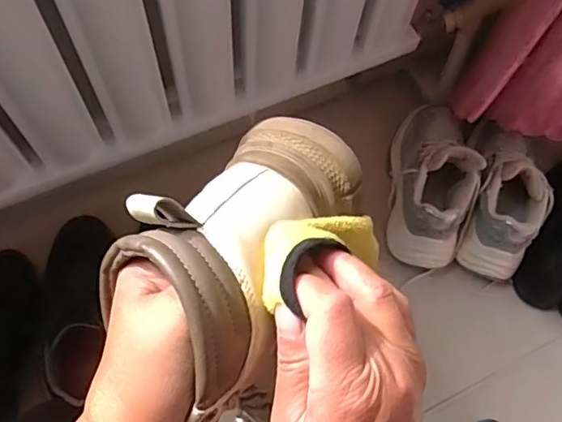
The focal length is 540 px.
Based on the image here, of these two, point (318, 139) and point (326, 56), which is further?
point (326, 56)

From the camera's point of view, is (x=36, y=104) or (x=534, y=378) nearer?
(x=36, y=104)

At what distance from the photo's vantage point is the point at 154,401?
8.91 inches

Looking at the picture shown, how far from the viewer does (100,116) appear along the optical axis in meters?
0.578

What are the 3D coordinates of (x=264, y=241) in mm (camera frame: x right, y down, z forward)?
(-8, 15, 267)

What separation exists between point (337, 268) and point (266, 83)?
44.1 cm

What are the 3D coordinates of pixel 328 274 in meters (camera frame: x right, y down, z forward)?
(0.023, 0.031, 0.265)

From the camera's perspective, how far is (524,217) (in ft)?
2.533

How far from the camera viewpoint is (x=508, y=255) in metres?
0.756

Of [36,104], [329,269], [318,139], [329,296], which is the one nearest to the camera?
[329,296]

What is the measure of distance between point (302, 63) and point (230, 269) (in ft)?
1.537

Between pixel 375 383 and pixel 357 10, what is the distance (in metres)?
0.502

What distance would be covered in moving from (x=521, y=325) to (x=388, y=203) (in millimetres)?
260

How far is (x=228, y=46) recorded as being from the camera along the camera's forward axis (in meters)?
0.575

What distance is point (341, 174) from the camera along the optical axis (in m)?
0.300

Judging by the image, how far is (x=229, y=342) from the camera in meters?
0.240

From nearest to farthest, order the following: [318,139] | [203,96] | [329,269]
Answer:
[329,269], [318,139], [203,96]

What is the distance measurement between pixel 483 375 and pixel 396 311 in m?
0.607

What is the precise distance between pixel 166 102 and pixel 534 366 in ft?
2.033

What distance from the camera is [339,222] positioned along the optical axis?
11.68 inches

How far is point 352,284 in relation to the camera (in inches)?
10.11

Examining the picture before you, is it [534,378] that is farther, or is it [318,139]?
[534,378]

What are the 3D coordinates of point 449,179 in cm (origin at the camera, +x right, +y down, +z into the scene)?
(24.0, -4.4, 77.5)
